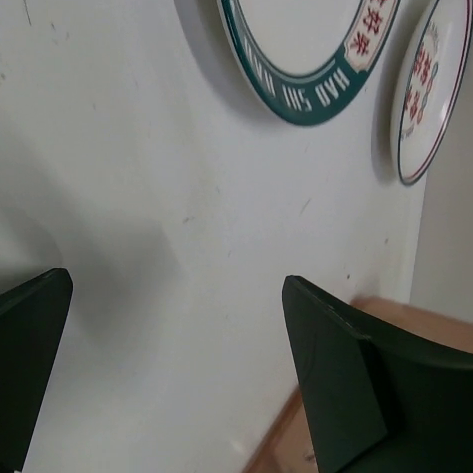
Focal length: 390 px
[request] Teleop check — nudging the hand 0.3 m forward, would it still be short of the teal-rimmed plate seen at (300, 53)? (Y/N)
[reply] N
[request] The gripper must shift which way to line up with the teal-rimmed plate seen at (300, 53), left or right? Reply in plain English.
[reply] Should be right.
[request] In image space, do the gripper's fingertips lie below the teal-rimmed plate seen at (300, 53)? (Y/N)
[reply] Y.
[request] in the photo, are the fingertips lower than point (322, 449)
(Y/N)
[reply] N.
